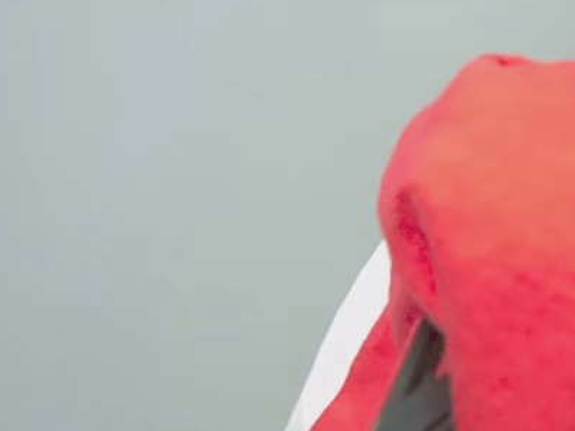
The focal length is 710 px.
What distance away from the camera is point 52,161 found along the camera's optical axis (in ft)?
1.726

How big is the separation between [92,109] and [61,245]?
0.097 metres

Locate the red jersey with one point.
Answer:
[532,330]

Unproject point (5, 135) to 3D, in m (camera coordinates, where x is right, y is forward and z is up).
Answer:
(-0.174, 0.511, 0.051)

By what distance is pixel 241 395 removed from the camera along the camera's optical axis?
628mm

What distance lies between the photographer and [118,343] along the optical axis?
1.896 feet

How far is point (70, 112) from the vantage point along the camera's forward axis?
0.521 meters

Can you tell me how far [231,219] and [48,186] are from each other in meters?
0.128

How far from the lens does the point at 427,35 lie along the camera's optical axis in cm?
60.0

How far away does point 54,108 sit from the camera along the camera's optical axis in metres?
0.518

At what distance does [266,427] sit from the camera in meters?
0.647

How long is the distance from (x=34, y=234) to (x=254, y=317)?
0.177 meters

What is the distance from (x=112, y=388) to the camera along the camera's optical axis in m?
0.585

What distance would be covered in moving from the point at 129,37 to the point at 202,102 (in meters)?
0.064

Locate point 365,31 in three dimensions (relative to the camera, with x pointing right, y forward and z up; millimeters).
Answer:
(64, 581, 150)
